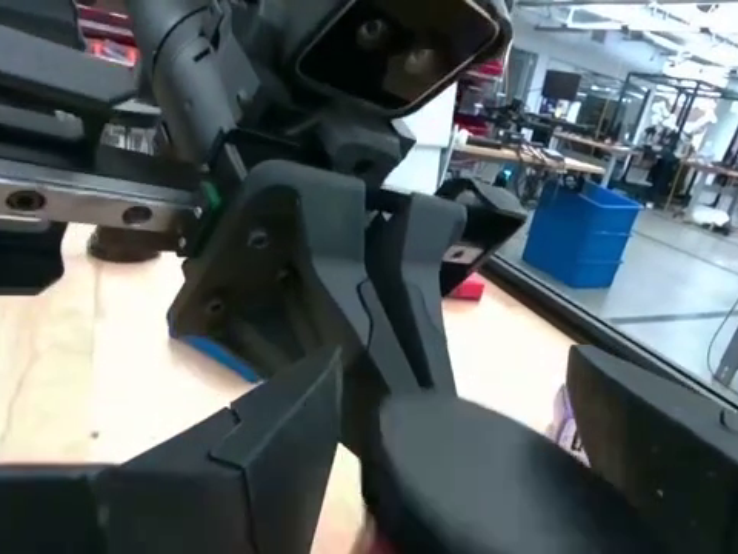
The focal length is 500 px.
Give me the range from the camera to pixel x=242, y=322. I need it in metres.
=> 0.138
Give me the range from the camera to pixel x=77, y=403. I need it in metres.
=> 0.216
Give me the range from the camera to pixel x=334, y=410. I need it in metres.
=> 0.095
